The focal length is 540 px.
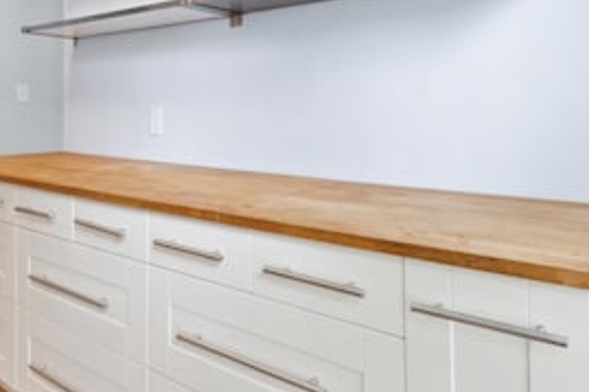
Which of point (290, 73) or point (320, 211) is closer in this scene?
point (320, 211)

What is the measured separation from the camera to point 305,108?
6.32 feet

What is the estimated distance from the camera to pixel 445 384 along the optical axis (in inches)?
41.6

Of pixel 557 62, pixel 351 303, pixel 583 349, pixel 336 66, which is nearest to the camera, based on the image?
pixel 583 349

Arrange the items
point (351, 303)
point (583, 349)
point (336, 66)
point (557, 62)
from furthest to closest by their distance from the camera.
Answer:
point (336, 66)
point (557, 62)
point (351, 303)
point (583, 349)

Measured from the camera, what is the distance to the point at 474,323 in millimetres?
999

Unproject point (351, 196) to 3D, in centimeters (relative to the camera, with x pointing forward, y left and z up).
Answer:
(159, -16, 2)

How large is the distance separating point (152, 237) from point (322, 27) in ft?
3.02

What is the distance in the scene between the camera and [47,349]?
1911mm

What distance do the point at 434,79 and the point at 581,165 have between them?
0.45m

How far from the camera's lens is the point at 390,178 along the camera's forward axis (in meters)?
1.75

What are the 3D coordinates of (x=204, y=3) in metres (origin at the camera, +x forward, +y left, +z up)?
(1.87, 0.33, 0.72)

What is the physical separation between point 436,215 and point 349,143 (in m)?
0.59

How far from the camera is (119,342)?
1.65m

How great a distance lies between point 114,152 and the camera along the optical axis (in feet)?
8.80

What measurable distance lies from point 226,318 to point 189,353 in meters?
0.18

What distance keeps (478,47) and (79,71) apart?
7.06ft

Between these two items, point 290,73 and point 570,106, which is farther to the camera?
point 290,73

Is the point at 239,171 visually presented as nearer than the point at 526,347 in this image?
No

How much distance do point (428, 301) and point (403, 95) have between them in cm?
82

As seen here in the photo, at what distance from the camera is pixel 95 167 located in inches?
88.5

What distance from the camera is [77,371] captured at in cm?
180

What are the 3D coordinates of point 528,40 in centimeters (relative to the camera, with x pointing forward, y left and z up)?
(145, -64, 43)
